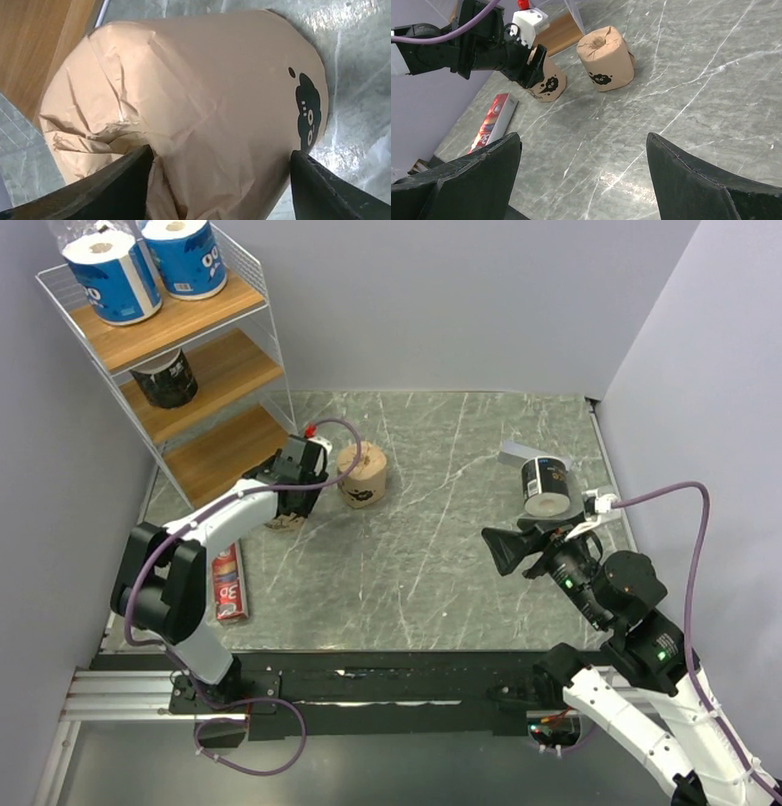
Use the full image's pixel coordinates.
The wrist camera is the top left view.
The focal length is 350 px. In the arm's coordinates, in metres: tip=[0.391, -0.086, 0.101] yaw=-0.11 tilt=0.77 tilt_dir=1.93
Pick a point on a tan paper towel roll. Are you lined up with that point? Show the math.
Tan paper towel roll: at (207, 105)
Spot straight below the gripper: (220, 156)
Offset right in the image ≈ 0.006 m (measured in the arm's xy plane; from this camera angle, the point appears left of the landing spot)
Offset up in the image ≈ 0.027 m
Image right, in the arm's axes = (cos(yaw), sin(yaw)) = (cos(-0.11), sin(-0.11)) = (0.994, -0.110)
Image up, in the arm's axes = (-sin(yaw), cos(yaw)) = (0.110, 0.994)
Move = offset right × image right + offset up × image up = 0.006 × (0.994, -0.110) + 0.027 × (0.110, 0.994) = (0.009, 0.026) m
Target = tip + move = (0.391, -0.086) + (0.009, 0.026) = (0.400, -0.060) m
Distance to move = √(0.009² + 0.026²) = 0.028 m
Lined up (within 0.02 m)? 0.028 ≥ 0.02, so no
